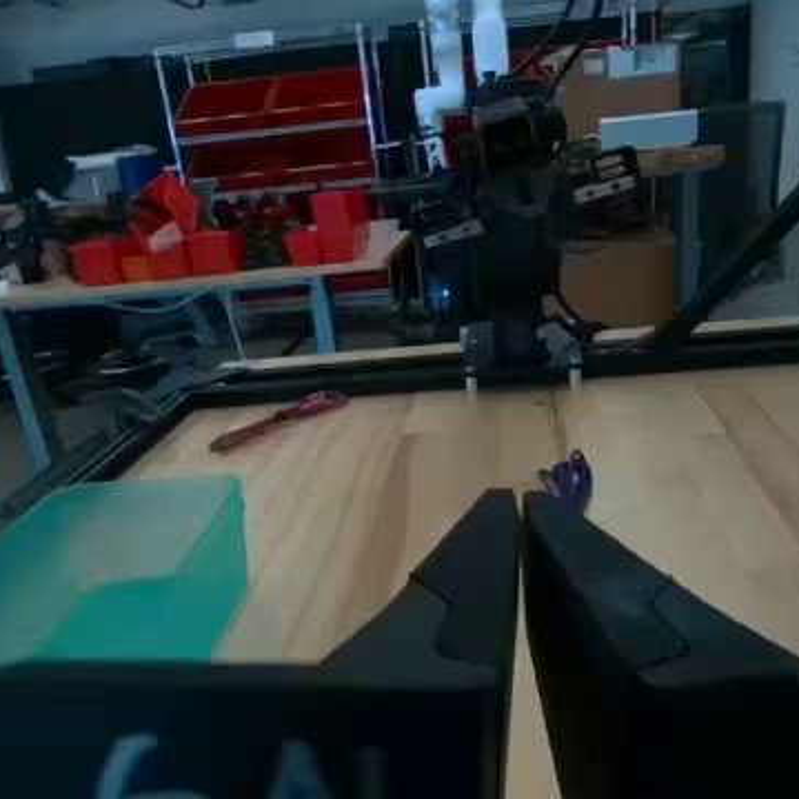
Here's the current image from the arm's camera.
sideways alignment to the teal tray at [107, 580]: Left by 23.5 centimeters.
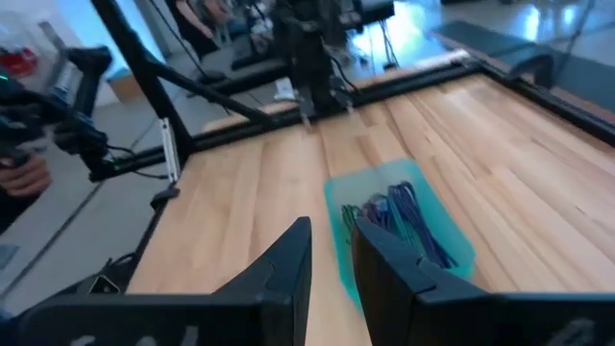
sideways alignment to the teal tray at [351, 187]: Right by 6.0 centimeters.
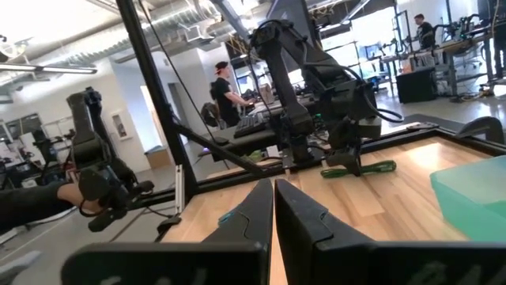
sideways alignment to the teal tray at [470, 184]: Right by 31.0 centimeters.
